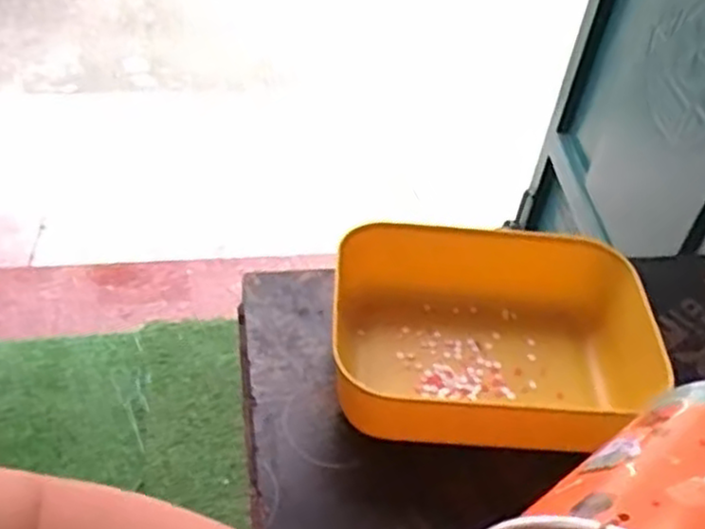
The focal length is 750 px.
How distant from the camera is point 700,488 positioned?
26.9 cm

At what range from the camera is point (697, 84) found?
912mm

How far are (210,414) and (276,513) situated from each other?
3.412 feet

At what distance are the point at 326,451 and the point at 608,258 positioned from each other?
0.23m

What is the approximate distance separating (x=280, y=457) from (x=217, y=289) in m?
1.29

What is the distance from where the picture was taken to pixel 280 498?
0.42 meters

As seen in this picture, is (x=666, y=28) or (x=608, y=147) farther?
(x=608, y=147)

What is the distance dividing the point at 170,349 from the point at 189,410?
6.17 inches

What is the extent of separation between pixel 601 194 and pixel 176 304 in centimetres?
93.7

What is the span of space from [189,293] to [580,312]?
1271mm

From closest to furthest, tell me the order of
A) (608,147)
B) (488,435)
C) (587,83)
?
(488,435) < (608,147) < (587,83)

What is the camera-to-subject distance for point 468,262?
0.50 m

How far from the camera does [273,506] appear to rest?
1.357ft

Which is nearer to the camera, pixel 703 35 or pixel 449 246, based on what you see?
pixel 449 246

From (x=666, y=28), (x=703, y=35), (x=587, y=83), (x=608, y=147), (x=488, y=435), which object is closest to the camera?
(x=488, y=435)

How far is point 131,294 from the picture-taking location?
5.453ft

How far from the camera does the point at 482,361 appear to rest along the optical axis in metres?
0.49

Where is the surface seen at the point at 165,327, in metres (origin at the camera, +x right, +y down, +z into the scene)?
(-0.385, 0.130, 1.543)

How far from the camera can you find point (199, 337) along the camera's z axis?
4.888 ft

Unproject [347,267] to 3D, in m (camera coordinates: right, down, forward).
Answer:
(-0.003, 0.002, 0.491)

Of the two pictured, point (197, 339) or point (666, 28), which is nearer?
point (666, 28)

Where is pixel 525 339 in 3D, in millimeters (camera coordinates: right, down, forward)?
(117, 51, 508)

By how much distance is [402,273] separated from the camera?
0.50m
